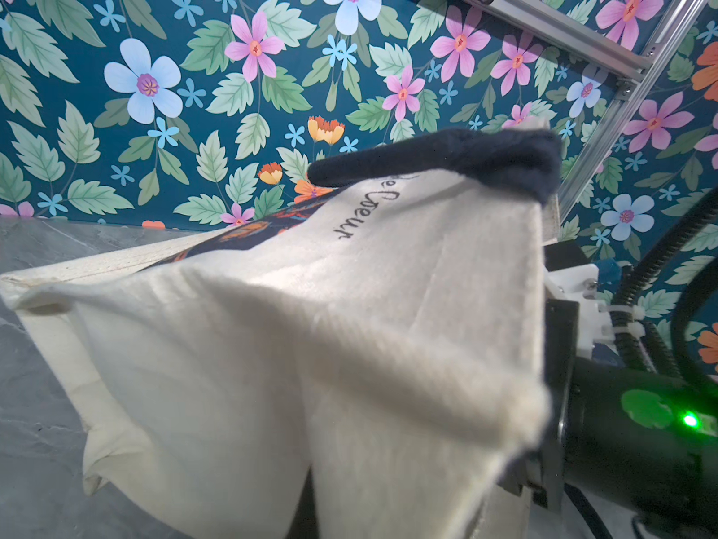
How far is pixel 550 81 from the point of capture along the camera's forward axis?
1.845 ft

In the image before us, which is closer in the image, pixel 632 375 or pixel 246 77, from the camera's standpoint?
pixel 632 375

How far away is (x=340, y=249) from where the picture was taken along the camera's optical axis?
0.09 meters

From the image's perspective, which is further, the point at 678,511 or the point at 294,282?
the point at 678,511

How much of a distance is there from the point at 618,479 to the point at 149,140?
0.55 meters

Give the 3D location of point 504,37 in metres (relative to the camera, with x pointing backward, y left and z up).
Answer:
(-0.495, -0.232, 0.347)

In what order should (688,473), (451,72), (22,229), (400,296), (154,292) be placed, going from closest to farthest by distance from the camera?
(400,296) < (154,292) < (688,473) < (22,229) < (451,72)

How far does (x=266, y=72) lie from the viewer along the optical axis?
418 mm

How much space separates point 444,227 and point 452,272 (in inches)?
0.68

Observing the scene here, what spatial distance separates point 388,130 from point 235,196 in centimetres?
27.8

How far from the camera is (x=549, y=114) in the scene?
59.9cm

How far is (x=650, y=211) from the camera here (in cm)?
59.8

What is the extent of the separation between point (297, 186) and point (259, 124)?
0.353 ft

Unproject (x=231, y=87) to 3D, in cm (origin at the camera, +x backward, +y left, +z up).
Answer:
(-41.2, 18.0, 23.8)

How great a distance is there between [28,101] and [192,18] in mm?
222

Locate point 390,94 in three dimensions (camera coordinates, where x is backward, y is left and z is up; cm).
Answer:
(-49.1, -4.9, 26.5)

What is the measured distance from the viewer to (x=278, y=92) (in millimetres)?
435

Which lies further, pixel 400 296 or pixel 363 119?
pixel 363 119

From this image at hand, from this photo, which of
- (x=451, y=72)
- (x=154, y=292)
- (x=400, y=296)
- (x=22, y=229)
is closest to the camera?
(x=400, y=296)

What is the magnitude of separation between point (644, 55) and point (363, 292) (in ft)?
2.64

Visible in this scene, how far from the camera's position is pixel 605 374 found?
0.13 meters

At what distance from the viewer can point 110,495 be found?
18.8 centimetres

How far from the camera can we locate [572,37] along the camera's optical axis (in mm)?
505
